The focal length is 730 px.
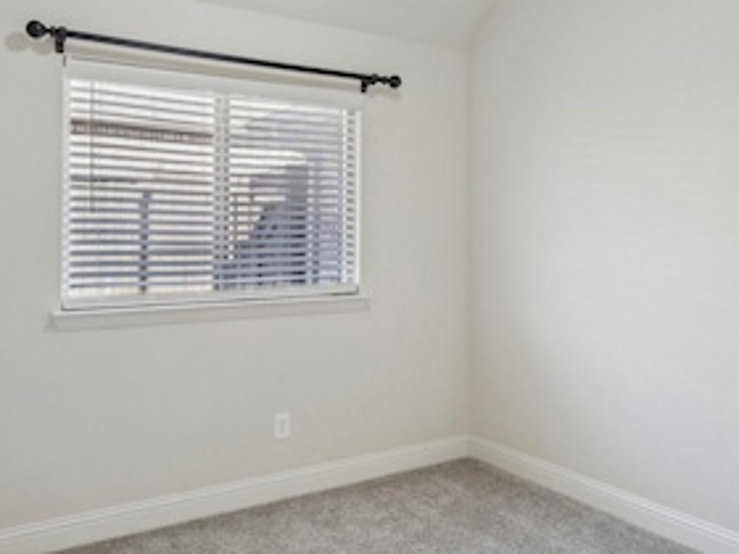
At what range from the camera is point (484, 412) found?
160 inches

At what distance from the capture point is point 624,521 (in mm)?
3289

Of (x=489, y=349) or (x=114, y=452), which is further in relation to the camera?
(x=489, y=349)

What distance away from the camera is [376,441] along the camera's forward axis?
3825mm

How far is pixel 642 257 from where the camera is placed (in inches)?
126

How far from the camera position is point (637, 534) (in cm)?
317

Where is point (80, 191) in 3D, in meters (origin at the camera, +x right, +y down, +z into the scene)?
(-1.19, -0.36, 2.96)

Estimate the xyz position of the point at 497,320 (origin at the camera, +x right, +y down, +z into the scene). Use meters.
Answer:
(0.68, 0.22, 3.95)

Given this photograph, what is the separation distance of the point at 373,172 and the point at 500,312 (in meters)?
1.01

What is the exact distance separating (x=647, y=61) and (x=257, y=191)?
1826 millimetres

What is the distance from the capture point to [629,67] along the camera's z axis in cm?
319

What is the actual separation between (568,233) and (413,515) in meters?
1.49

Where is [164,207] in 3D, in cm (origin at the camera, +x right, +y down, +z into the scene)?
(-90, -31, 317)

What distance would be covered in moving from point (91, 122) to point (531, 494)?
2.62 metres

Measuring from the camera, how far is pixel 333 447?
3.67 metres

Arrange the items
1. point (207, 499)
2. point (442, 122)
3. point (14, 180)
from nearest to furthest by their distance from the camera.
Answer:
point (14, 180) < point (207, 499) < point (442, 122)

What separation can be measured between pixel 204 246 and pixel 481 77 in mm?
1784

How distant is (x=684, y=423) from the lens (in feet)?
10.1

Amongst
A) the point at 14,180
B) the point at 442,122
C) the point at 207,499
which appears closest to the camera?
the point at 14,180

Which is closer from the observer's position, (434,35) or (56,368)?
(56,368)

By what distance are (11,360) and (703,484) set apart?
2.76 metres

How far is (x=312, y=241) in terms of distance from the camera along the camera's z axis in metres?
3.63

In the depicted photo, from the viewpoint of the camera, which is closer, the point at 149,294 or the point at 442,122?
the point at 149,294
